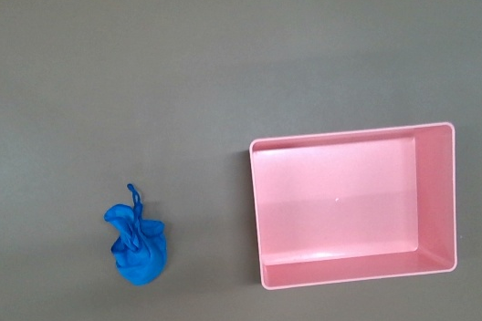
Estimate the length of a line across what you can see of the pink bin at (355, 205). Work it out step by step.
True size ≈ 32.3 cm
Opposite edges: (255, 215), (454, 197)
Size in pixels = √((454 − 255)² + (215 − 197)²) = 200 px
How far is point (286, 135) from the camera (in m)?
0.62
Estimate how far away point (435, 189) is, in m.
0.59
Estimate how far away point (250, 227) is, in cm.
64.4
